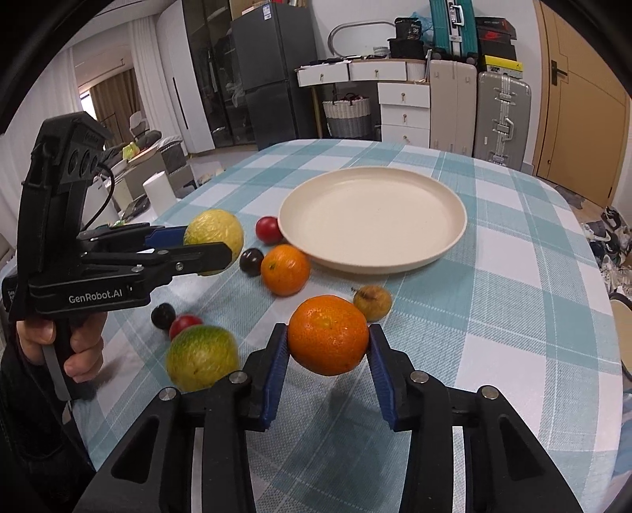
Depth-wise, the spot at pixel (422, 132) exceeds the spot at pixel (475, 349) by 115.9 cm.
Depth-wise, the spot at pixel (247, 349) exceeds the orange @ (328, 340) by 6.9 cm.
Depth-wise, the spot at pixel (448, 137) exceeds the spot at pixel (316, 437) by 111.0 cm.
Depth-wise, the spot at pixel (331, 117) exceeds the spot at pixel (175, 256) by 138.2 cm.
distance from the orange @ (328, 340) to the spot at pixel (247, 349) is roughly 9.6 cm
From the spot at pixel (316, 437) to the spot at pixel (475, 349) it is 12.2 cm.
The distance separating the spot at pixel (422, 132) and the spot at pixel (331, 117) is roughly 66.8 cm.
